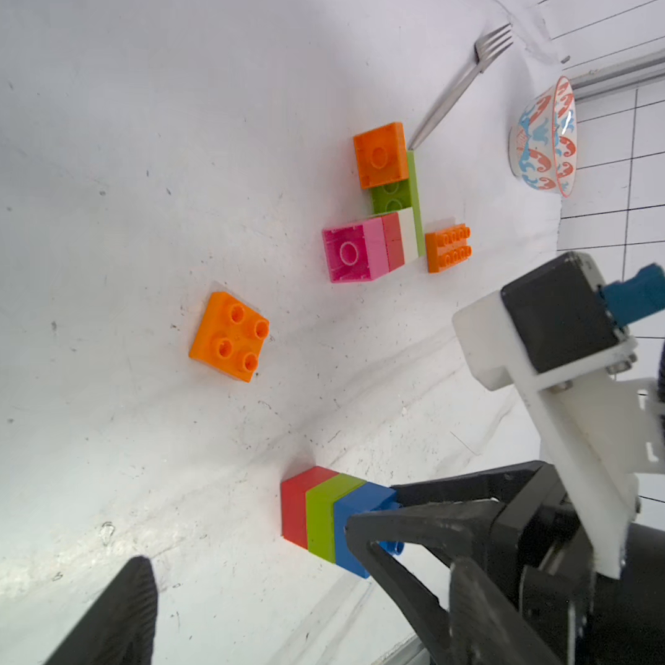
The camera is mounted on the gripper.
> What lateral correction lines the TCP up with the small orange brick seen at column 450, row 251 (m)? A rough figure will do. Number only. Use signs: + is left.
-0.12
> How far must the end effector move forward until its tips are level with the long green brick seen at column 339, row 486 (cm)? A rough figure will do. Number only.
11
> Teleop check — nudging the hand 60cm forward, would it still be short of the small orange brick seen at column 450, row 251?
Nope.
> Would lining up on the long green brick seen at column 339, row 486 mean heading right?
Yep.
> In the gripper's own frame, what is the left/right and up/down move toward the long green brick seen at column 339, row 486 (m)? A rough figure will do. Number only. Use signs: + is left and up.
-0.02, -0.08
